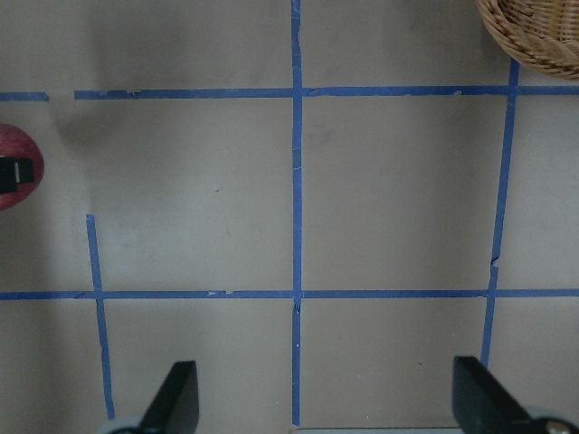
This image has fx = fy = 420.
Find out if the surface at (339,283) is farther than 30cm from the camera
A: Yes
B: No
A
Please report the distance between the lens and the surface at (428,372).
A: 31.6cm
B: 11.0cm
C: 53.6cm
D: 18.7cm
C
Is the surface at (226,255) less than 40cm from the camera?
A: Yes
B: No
B
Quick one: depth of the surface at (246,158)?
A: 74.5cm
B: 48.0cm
B
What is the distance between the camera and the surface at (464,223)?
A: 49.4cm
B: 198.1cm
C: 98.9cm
A
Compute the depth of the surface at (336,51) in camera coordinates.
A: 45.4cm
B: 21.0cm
A
